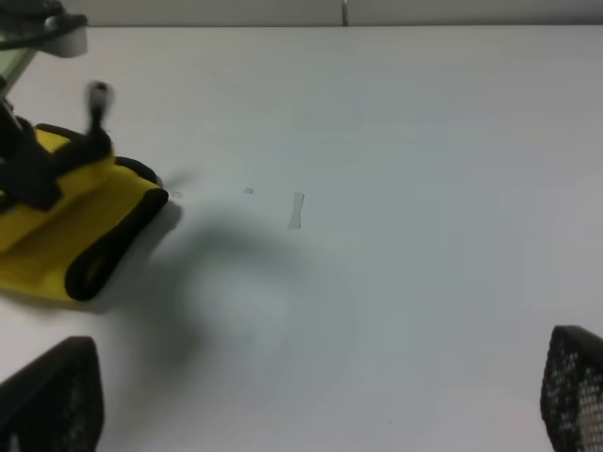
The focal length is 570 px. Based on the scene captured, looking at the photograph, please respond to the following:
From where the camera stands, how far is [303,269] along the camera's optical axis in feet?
1.33

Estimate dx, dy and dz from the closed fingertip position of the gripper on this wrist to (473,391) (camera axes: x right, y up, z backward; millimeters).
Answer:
(98, -65, -218)

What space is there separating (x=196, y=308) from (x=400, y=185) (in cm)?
18.4

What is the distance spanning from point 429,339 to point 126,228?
22.7 cm

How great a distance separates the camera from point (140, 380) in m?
0.37

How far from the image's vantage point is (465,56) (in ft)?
1.80

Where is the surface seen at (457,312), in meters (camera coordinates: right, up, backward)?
(0.103, -0.054, -0.372)

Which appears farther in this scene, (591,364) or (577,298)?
(577,298)

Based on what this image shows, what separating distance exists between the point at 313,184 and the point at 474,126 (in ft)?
0.48

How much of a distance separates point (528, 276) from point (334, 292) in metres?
0.13

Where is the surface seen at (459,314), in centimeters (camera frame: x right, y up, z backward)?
(10.4, -5.6, -37.1)

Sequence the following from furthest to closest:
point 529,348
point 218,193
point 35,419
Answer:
point 218,193 → point 529,348 → point 35,419

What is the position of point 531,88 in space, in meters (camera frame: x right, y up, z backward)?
(0.205, 0.124, -0.506)

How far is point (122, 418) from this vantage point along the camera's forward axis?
351mm

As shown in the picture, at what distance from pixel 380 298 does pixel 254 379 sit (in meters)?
0.10

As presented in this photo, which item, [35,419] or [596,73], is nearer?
[35,419]

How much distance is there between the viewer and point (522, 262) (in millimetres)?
391

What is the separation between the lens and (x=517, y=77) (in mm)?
518

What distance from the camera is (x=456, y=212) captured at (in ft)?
1.40

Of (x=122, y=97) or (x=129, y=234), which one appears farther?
(x=122, y=97)

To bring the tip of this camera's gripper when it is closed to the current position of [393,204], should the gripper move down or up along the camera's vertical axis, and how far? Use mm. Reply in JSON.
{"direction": "up", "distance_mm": 50}

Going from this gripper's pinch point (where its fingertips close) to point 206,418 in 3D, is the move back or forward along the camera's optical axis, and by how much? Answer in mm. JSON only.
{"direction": "forward", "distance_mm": 225}

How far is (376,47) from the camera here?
573 millimetres

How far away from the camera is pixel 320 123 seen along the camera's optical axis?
50.7cm

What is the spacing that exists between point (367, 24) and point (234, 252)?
12.36 inches

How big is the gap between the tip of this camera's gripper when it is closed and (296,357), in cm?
24.8

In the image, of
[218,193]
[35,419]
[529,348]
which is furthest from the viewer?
[218,193]
